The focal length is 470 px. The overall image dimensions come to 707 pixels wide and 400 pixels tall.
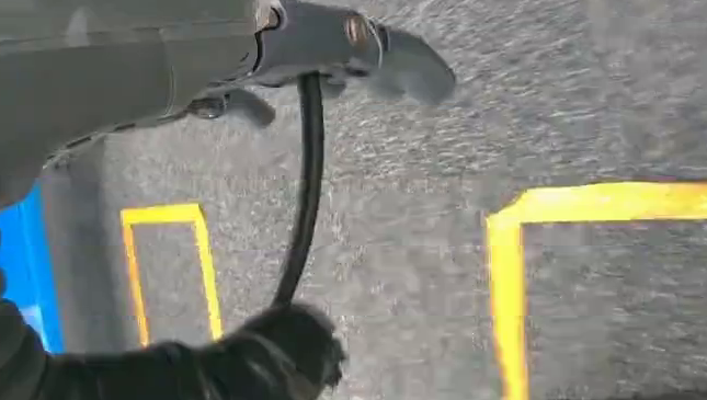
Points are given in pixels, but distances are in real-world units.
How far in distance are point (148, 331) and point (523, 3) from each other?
1201mm

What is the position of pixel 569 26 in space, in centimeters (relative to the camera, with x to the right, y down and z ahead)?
(25.7, -20.7, 57.6)

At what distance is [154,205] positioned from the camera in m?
1.166

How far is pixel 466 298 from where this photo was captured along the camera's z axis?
0.701m

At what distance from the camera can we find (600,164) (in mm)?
576

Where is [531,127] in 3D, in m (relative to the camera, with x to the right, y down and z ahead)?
(0.228, -0.093, 0.617)

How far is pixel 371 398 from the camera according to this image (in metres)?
0.835

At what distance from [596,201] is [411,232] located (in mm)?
264

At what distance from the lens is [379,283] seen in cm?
78.9

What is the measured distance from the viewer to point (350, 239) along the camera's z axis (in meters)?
0.814

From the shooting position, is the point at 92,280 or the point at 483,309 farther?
the point at 92,280

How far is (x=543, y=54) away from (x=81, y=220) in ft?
4.551

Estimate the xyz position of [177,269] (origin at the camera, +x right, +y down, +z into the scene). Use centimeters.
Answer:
(-44.0, 17.2, 114.4)

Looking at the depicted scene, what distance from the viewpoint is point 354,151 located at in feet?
2.570

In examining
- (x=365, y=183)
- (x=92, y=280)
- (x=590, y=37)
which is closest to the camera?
(x=590, y=37)

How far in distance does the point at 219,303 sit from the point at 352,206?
461mm

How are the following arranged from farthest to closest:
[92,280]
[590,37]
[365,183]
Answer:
[92,280]
[365,183]
[590,37]

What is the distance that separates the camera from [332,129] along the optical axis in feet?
2.634

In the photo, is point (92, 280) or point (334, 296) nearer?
point (334, 296)

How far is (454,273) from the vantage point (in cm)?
70.9

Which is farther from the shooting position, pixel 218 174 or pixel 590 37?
pixel 218 174

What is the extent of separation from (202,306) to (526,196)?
0.799 meters

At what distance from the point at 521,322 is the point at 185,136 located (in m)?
0.791
